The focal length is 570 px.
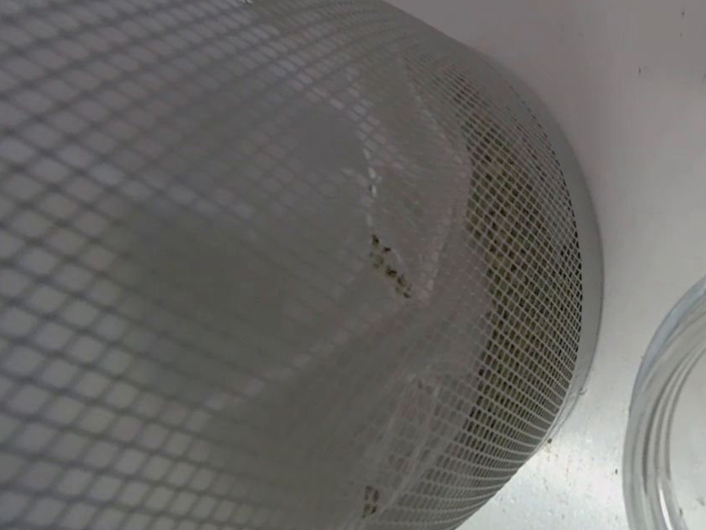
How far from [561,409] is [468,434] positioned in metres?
0.069

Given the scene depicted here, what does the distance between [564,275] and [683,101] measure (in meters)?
0.073

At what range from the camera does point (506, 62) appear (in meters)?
0.228

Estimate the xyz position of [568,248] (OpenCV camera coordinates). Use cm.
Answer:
(7.5, -0.5, 18.8)

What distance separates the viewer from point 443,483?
15.6 cm

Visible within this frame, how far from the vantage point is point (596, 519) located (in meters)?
0.212

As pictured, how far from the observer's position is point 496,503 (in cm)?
24.7

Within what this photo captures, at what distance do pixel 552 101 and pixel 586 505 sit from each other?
0.155 meters

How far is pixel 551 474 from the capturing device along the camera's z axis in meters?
0.225

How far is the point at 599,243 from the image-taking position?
7.97 inches

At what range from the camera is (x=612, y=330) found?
0.202 m

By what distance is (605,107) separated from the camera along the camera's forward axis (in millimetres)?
197

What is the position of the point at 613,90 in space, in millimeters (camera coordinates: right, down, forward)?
(96, -62, 195)

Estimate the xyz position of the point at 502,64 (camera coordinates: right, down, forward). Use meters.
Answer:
(0.062, -0.078, 0.230)

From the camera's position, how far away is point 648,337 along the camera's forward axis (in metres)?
0.190
